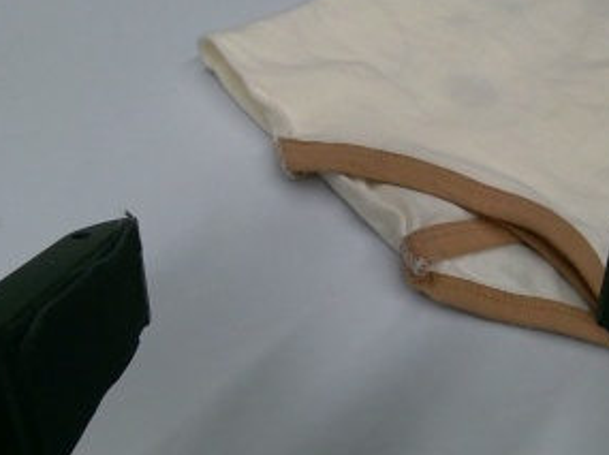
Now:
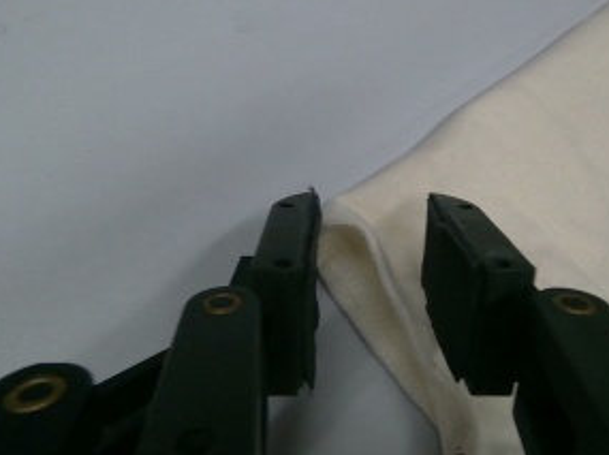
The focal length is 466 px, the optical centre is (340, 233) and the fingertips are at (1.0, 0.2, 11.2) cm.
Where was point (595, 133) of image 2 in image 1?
[407, 11]
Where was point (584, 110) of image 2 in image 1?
out of view
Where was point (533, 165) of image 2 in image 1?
[359, 24]
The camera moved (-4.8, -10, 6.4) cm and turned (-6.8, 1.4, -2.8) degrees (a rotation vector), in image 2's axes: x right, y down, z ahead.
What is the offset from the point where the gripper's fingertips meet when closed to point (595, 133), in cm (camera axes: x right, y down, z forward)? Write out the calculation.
Match in image 1: (407, 11)
Lens distortion: small
With the camera's turn undone = (407, 11) rotated by (6.8, -1.4, 2.8) degrees = (412, -57)
Disparity in y = -57 - 133 = -190 px
Pixels from centre = -57 - 233 = -290 px
Depth = (focal length × move down - pixels from centre × move ahead) / disparity = (466 × (-10) - (-290) × 6.4) / (-190) = (-4660 - (-1856)) / (-190) = -2804 / (-190) = 14.8 cm
Right of the camera = (x - centre x) × depth / focal length = (595 - 340) × 14.8 / 466 = 8.1 cm
Down from the camera = (y - centre y) × depth / focal length = (133 - 233) × 14.8 / 466 = -3.2 cm
From the fingertips = (right, down, depth) - fingertips = (8.1, -3.2, 14.8) - (1.0, 0.2, 11.2) = (7.1, -3.4, 3.6) cm
Would the fingertips close on that exact spot? no
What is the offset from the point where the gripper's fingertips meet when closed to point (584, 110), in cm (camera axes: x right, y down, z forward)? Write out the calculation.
Match in image 1: out of view, so can't triangulate
Depth ≈ 15.1 cm
Right of the camera = (x - centre x) × depth / focal length = (584 - 340) × 15.1 / 466 = 7.9 cm
Down from the camera = (y - centre y) × depth / focal length = (110 - 233) × 15.1 / 466 = -4.0 cm
From the fingertips = (right, down, depth) - fingertips = (7.9, -4.0, 15.1) - (1.0, 0.2, 11.2) = (6.9, -4.2, 3.9) cm
Would the fingertips close on that exact spot? no
